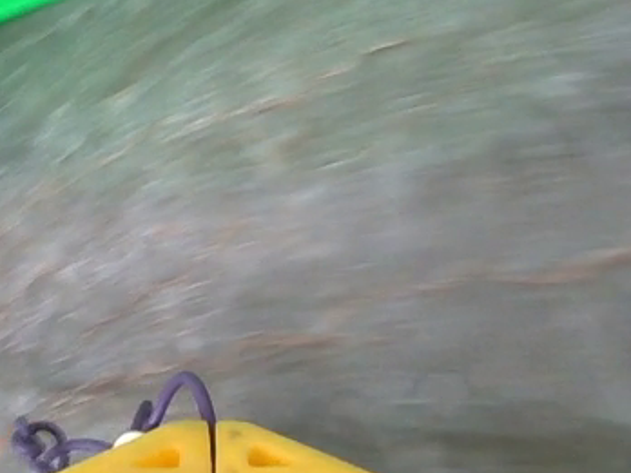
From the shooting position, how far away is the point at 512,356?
0.13 metres

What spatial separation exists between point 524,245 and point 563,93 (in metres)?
0.03

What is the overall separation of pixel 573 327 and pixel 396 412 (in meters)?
0.04

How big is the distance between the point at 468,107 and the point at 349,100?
1.03 inches

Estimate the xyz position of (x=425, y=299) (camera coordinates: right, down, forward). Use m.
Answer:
(0.020, 0.012, 0.140)

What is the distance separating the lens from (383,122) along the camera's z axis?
0.15 m

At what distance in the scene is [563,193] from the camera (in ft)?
0.43

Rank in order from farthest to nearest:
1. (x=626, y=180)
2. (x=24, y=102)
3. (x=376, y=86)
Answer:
1. (x=24, y=102)
2. (x=376, y=86)
3. (x=626, y=180)

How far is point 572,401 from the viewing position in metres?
0.12

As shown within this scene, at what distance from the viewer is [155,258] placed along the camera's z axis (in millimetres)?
174

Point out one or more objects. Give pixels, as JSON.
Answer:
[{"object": "purple-blue cable", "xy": [184, 379]}]

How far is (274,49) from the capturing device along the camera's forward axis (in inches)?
6.52

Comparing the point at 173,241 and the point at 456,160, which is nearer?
the point at 456,160

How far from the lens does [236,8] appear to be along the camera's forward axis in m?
0.17

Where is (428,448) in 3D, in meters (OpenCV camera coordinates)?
(0.020, 0.038, 0.135)

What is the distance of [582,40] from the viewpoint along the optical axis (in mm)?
132

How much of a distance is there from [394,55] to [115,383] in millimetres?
103

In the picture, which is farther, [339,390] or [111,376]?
[111,376]
